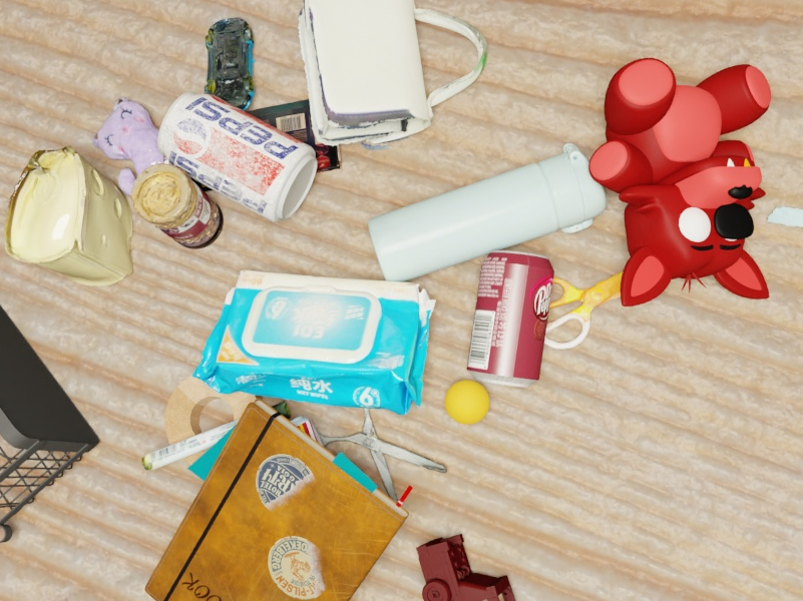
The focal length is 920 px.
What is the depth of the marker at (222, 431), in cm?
84.6
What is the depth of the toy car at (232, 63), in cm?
91.9
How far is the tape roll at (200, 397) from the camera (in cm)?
87.3
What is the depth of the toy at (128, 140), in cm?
92.6
